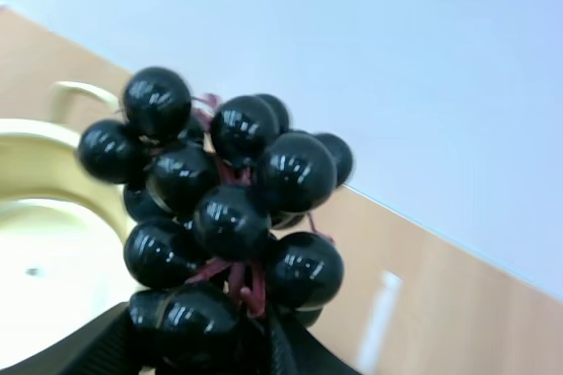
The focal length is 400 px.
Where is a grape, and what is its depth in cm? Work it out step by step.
Location: (223, 209)
Edges: (194, 223), (270, 223)
Span in the image = 270 − 194 = 76 px
Actual span ≈ 2.0 cm
Distance from the camera = focal length × actual span / span in the image = 400 × 2.0 / 76 = 10.5 cm
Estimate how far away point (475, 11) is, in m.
0.203
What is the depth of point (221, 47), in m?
0.312
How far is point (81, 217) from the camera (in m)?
0.223
